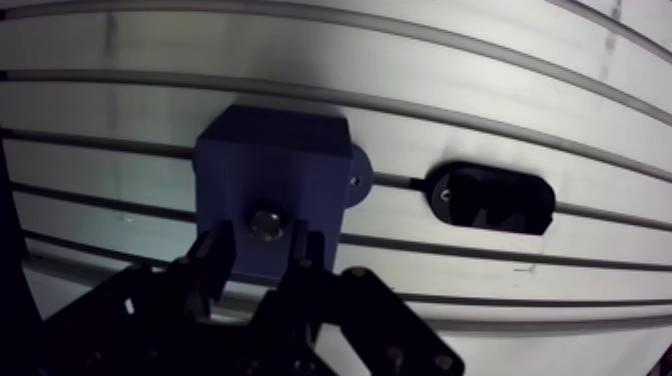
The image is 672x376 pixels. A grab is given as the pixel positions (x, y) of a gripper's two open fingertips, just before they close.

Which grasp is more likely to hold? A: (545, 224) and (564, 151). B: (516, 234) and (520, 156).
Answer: B

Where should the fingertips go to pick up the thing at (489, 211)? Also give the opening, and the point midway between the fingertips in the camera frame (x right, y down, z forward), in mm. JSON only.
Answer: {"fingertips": [[496, 237], [498, 148]], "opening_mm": 71, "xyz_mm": [117, -2, 251]}

